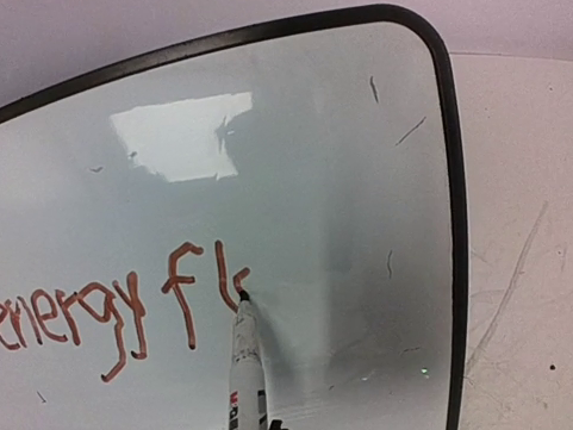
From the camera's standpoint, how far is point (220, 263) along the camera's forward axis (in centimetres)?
13.8

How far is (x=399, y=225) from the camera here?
134mm

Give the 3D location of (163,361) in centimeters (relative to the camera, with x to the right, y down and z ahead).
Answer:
(-4.8, 5.8, 14.9)

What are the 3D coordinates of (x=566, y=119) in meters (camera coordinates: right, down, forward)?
(0.297, -0.104, 0.361)

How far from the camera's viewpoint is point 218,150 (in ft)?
0.418

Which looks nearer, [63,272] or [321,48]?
[321,48]

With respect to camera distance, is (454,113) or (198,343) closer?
(454,113)

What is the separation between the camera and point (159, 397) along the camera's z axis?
0.508ft

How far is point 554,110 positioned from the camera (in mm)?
373

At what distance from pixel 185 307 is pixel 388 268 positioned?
74 mm

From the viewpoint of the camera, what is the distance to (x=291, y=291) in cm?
14.1

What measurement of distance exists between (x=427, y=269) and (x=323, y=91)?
0.070 m

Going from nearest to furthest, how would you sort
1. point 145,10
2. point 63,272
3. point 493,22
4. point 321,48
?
1. point 321,48
2. point 63,272
3. point 493,22
4. point 145,10

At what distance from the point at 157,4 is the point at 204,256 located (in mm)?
518

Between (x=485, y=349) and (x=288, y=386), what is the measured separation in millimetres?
152

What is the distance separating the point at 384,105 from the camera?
12.3 centimetres

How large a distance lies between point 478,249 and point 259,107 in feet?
0.742

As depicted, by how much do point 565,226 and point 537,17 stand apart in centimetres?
33.5

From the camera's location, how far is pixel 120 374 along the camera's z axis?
0.152 meters

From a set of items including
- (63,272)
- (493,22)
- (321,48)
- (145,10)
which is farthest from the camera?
(145,10)

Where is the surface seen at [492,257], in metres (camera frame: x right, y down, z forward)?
(0.152, 0.029, 0.276)

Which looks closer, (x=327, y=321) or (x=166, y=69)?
(x=166, y=69)

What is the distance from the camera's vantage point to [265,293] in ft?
0.462
